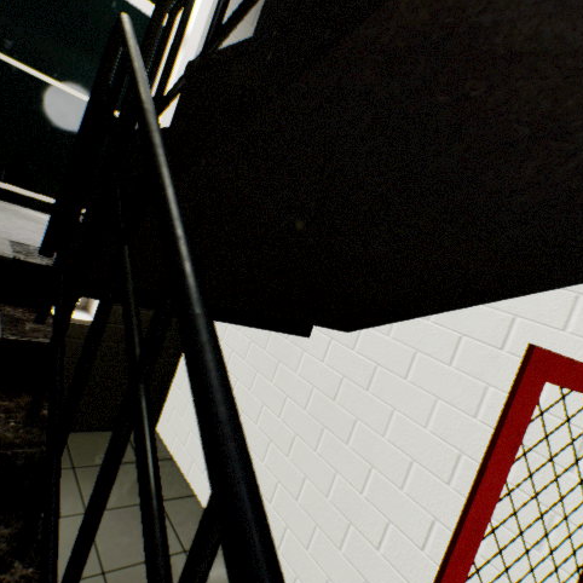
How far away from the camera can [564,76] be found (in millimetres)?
571

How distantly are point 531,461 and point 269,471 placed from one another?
66.4 inches

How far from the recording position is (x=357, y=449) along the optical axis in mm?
2143

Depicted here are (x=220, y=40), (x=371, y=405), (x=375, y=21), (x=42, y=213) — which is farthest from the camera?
(x=42, y=213)

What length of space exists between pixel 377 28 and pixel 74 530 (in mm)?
3127

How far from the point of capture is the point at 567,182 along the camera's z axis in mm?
831

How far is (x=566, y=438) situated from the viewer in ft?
4.66

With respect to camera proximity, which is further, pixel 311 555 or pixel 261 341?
pixel 261 341

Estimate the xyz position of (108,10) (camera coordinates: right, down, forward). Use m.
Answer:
(-1.34, -2.09, 2.99)

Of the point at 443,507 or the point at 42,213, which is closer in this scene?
the point at 443,507

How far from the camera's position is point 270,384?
2830 mm

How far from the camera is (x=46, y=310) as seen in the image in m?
1.37

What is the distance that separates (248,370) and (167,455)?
1301 millimetres

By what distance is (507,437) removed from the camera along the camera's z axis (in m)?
0.82

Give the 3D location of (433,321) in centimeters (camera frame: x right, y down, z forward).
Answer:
(75, 16, 195)

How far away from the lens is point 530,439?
1512mm

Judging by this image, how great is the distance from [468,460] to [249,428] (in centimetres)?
166

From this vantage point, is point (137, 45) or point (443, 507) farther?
point (443, 507)

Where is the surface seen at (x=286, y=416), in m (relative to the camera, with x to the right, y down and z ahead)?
(-0.02, 0.85, 2.63)

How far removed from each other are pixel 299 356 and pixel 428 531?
50.0 inches

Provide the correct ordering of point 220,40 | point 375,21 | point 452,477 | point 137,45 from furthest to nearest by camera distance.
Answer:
point 452,477 → point 137,45 → point 220,40 → point 375,21

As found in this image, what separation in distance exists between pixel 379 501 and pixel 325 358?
853 mm

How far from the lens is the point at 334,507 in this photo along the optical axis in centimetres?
218
